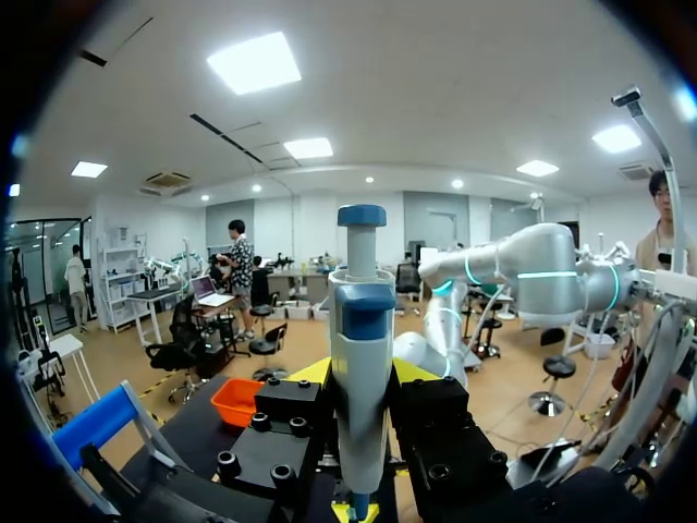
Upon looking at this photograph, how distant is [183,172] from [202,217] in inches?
124.17

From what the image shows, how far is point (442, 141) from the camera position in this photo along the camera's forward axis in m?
2.568

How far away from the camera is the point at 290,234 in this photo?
17.351 ft

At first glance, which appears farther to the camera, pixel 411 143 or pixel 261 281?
pixel 261 281

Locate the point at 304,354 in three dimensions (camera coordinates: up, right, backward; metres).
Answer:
(-0.963, -0.660, -2.566)

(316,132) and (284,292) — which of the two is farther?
(284,292)

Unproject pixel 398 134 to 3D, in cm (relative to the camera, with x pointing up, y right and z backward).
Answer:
(173.4, 47.1, -249.7)

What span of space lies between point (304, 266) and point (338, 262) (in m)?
0.763

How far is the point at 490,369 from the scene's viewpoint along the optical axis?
2008mm

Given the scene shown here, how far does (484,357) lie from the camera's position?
2.265 metres

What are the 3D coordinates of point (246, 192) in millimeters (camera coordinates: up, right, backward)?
(1790, -2512, -4458)

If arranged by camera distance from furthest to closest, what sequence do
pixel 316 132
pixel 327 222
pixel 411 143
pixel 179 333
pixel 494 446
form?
pixel 327 222
pixel 411 143
pixel 316 132
pixel 179 333
pixel 494 446

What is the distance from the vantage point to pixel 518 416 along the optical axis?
4.042 feet

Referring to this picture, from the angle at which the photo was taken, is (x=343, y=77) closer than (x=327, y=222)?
Yes

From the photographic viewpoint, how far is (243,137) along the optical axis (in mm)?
2187

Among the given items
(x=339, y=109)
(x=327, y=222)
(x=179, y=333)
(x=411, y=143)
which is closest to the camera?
(x=179, y=333)

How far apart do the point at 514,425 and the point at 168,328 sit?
15.502 feet

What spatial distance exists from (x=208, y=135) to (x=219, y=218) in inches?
155.64

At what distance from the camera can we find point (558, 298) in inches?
11.38

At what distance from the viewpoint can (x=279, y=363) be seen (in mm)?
2317

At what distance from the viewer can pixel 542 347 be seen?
7.407ft

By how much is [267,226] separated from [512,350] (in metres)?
5.556

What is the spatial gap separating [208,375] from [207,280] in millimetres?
1018
